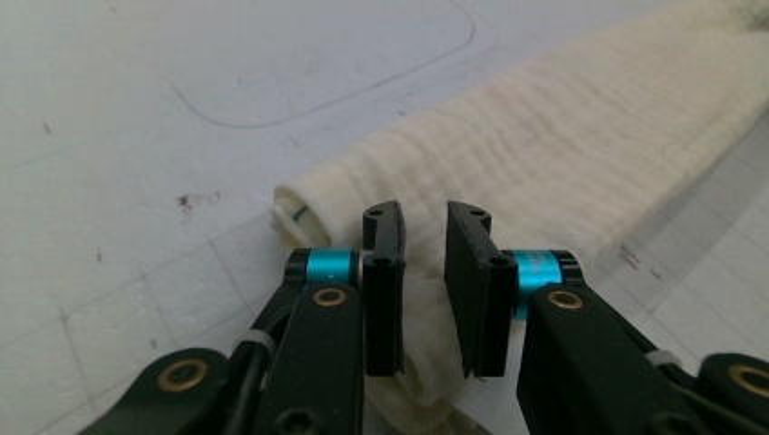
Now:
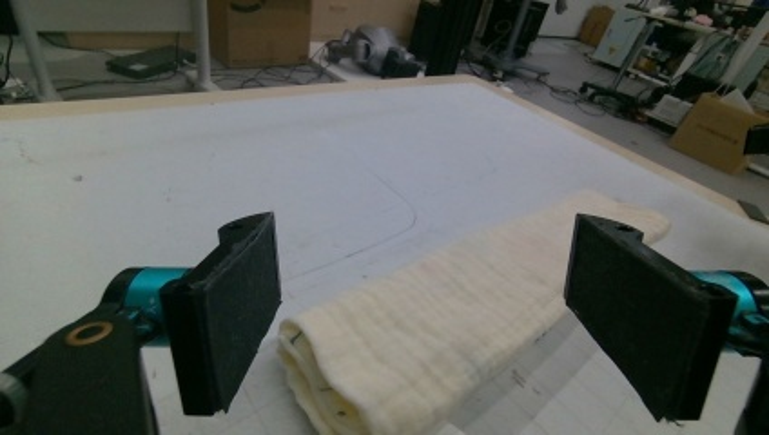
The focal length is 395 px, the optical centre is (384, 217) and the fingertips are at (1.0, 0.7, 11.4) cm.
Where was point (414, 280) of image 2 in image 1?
[478, 115]
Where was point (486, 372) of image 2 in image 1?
[594, 254]
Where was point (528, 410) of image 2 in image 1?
[645, 302]
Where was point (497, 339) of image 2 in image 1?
[609, 205]
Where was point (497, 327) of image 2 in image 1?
[607, 186]
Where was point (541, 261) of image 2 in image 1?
[675, 79]
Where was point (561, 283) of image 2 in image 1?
[712, 109]
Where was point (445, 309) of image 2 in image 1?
[524, 166]
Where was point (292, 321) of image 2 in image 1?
[293, 187]
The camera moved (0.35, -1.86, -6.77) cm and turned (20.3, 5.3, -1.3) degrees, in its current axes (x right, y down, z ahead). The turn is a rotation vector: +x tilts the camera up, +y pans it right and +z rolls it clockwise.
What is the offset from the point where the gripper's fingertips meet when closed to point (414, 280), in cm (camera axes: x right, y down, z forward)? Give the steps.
Same point in image 1: (478, 115)
Lens distortion: small
Corrected for the turn = (478, 115) rotated by (-20.3, -5.3, 1.3) degrees = (438, 260)
Shift in x = 438 - 414 = 24 px
Pixels from centre = 438 - 384 = 54 px
Depth = (focal length * move right - pixels from centre * move ahead) / shift = (395 * 0.35 - 54 * (-6.77)) / 24 = (138.25 - (-365.58)) / 24 = 503.83 / 24 = 21.0 cm
Right of the camera = (x - centre x) * depth / focal length = (414 - 384) * 21.0 / 395 = 1.6 cm
Down from the camera = (y - centre y) * depth / focal length = (280 - 217) * 21.0 / 395 = 3.3 cm
From the fingertips = (right, down, depth) - fingertips = (1.6, 3.3, 21.0) - (1.0, 0.7, 11.4) = (0.6, 2.6, 9.6) cm
Between the fingers? no
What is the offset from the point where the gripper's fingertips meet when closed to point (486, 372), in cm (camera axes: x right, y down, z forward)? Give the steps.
Same point in image 1: (594, 254)
Lens distortion: small
Corrected for the turn = (594, 254) rotated by (-20.3, -5.3, 1.3) degrees = (565, 406)
Shift in x = 565 - 486 = 79 px
Pixels from centre = 565 - 384 = 181 px
Depth = (focal length * move right - pixels from centre * move ahead) / shift = (395 * 0.35 - 181 * (-6.77)) / 79 = (138.25 - (-1225.37)) / 79 = 1363.62 / 79 = 17.3 cm
Right of the camera = (x - centre x) * depth / focal length = (486 - 384) * 17.3 / 395 = 4.5 cm
Down from the camera = (y - centre y) * depth / focal length = (372 - 217) * 17.3 / 395 = 6.8 cm
From the fingertips = (right, down, depth) - fingertips = (4.5, 6.8, 17.3) - (1.0, 0.7, 11.4) = (3.5, 6.1, 5.9) cm
Between the fingers? no
